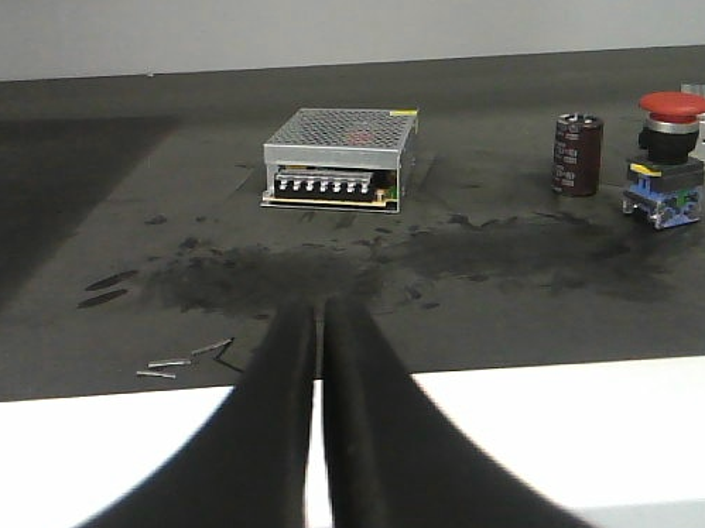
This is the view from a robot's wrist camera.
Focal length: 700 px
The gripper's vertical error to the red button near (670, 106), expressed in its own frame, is 4.2 cm down.
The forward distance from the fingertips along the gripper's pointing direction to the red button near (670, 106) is 28.5 cm.
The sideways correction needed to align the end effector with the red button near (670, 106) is 20.4 cm right.
